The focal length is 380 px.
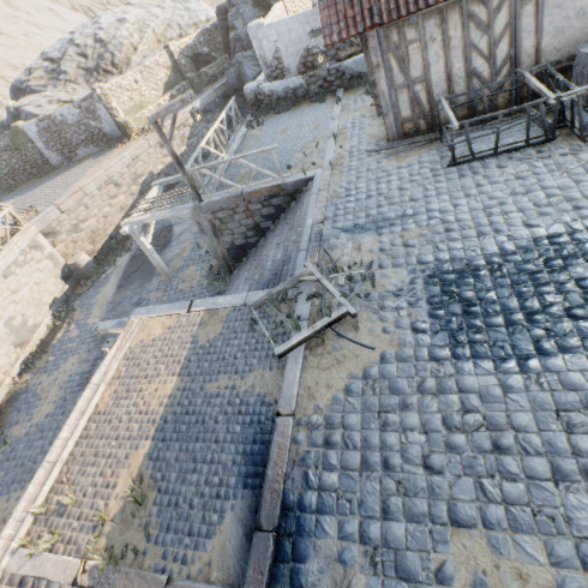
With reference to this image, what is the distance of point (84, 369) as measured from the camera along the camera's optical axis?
1362cm

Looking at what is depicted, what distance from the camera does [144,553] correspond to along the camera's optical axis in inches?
206

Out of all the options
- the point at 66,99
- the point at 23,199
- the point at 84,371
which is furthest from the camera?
the point at 66,99

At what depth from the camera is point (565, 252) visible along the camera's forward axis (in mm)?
6116

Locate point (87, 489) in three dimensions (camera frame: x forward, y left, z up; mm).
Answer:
(6184, 3280, -3042)

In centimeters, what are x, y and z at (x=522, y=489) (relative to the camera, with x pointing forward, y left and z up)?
(435, -236, -200)

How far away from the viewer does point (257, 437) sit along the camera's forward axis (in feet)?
19.0

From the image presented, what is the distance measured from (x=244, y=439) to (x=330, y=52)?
1449 cm

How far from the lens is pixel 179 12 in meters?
30.3

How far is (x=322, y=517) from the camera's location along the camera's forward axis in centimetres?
479

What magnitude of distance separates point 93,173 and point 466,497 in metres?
21.4

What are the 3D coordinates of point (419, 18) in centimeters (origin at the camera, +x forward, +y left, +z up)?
(805, -274, 605)

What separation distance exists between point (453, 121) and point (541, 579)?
291 inches

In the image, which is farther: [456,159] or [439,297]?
[456,159]

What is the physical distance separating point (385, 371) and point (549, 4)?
8275 millimetres

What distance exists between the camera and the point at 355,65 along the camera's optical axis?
13.9 metres

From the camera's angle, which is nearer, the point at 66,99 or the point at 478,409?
the point at 478,409

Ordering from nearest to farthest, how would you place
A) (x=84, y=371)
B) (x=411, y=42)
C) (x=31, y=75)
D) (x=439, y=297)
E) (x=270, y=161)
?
(x=439, y=297), (x=411, y=42), (x=270, y=161), (x=84, y=371), (x=31, y=75)

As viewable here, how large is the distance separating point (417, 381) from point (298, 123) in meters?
11.5

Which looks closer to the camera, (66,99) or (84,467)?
(84,467)

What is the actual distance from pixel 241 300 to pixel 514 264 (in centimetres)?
493

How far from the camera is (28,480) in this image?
11027 mm

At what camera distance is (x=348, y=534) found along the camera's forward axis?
15.1 feet
